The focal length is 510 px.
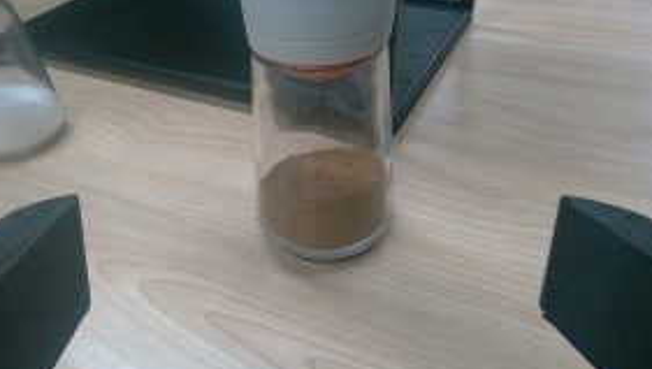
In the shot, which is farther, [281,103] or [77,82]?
[77,82]

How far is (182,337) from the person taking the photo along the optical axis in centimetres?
18.5

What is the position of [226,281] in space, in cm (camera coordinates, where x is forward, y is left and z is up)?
(20.6, 4.2, -4.0)

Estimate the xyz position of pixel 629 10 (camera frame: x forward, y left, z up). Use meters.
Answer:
(0.406, -0.227, 0.132)

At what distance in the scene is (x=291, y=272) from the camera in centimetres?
21.0

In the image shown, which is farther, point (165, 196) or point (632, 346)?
point (165, 196)

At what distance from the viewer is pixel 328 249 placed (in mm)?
204

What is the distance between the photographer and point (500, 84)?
32.5 centimetres

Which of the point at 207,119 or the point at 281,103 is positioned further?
the point at 207,119

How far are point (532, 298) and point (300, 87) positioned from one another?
0.12m

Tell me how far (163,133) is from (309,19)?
17.7 cm

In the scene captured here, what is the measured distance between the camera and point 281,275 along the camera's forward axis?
0.21m

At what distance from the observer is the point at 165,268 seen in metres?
0.21

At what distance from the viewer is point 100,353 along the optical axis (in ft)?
0.59

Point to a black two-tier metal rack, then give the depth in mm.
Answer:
(193, 33), 393 mm

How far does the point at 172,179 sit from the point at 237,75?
0.10 m

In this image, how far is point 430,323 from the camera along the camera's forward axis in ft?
0.62

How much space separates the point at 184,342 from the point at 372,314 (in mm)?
71
